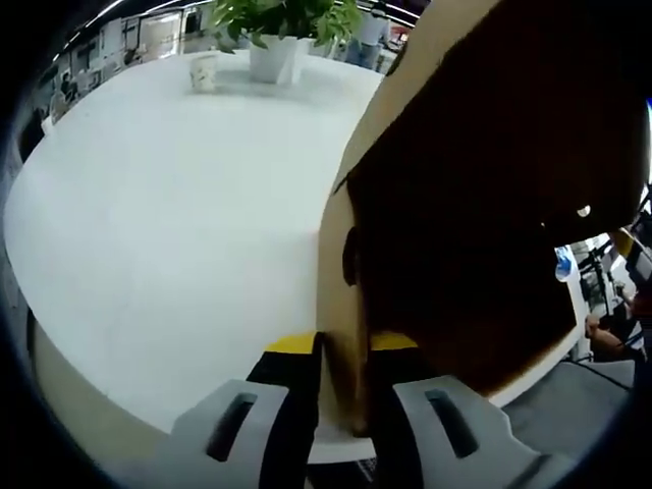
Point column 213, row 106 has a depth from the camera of 0.299m.
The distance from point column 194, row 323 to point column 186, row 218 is 0.101m.
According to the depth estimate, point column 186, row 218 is 0.173m from the camera.
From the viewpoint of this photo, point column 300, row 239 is 0.194m away.
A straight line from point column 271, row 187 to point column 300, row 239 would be 0.071m long.
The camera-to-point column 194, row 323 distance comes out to 0.128m.
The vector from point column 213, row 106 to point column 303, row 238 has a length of 0.329m.
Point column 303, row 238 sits 0.196m from the camera.
